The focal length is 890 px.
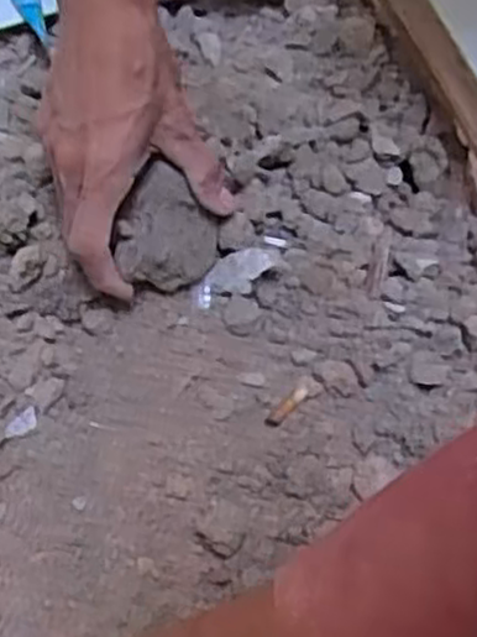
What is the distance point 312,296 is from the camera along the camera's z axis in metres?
0.589

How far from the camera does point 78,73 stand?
51.3 centimetres

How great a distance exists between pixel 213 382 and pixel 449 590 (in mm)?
243

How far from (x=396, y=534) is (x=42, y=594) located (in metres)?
0.228

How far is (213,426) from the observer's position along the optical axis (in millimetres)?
553

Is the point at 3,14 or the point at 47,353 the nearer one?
the point at 47,353

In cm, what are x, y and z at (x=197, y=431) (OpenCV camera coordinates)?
(-2.6, 7.0, 55.0)

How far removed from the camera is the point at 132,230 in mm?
543

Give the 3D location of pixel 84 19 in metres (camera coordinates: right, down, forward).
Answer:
(-0.086, -0.166, 0.506)

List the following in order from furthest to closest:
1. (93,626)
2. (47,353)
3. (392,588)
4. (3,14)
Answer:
(3,14) → (47,353) → (93,626) → (392,588)

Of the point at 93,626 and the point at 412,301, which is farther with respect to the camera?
the point at 412,301

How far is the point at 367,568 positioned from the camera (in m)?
0.372

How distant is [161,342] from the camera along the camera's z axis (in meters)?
0.577

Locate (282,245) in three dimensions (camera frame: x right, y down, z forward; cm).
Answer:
(2.8, -4.7, 60.1)

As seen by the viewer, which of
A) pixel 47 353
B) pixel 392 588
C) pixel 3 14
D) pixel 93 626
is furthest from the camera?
pixel 3 14

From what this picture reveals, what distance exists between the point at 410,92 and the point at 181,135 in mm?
207

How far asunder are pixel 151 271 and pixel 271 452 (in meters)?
0.133

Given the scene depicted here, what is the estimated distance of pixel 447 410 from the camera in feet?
1.857

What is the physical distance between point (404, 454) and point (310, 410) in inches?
2.51

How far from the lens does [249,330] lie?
22.97 inches

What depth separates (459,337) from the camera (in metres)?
0.577

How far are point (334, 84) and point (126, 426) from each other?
29.0 centimetres

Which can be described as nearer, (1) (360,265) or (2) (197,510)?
(2) (197,510)
